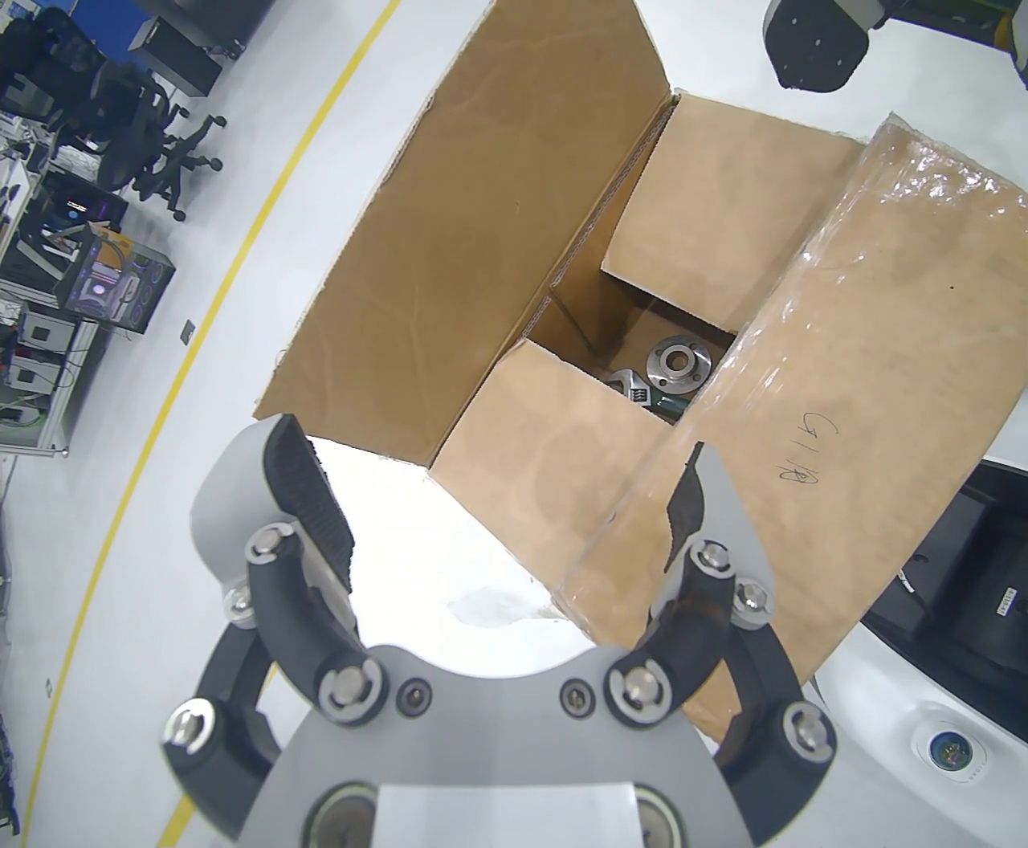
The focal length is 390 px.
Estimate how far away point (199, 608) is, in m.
1.538
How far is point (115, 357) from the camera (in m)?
2.250
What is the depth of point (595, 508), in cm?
22.2
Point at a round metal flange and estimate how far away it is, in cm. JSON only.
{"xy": [679, 363], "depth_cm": 34.8}
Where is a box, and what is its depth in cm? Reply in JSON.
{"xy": [466, 328], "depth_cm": 25.7}
